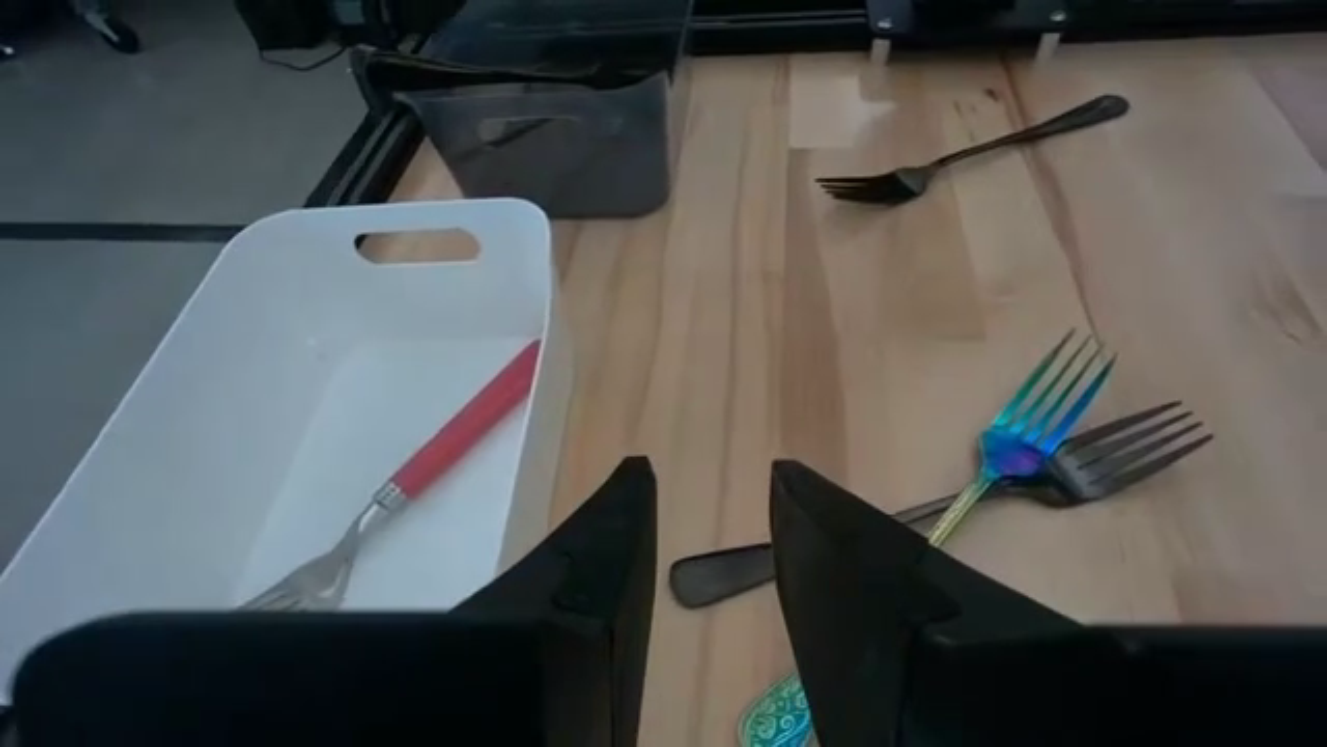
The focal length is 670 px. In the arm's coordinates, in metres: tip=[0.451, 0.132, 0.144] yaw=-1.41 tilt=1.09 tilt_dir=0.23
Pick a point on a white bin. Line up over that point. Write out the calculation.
White bin: pixel (249, 395)
Going straight down, the gripper lands at: (760, 738)
Gap right in the picture ≈ -0.203 m
Gap up in the picture ≈ 0.124 m
Picture right, in the arm's axes = (cos(yaw), sin(yaw)) = (cos(-1.41), sin(-1.41)) = (0.160, -0.987)
Picture up, in the arm's axes = (-sin(yaw), cos(yaw)) = (0.987, 0.160)
Move = gap right × picture right + gap up × picture up = -0.203 × (0.160, -0.987) + 0.124 × (0.987, 0.160) = (0.090, 0.220) m
Goal = tip + move = (0.451, 0.132) + (0.090, 0.220) = (0.541, 0.352) m
Length of the move = √(0.090² + 0.220²) = 0.238 m
Lined up already (within 0.02 m)? 0.238 ≥ 0.02, so no
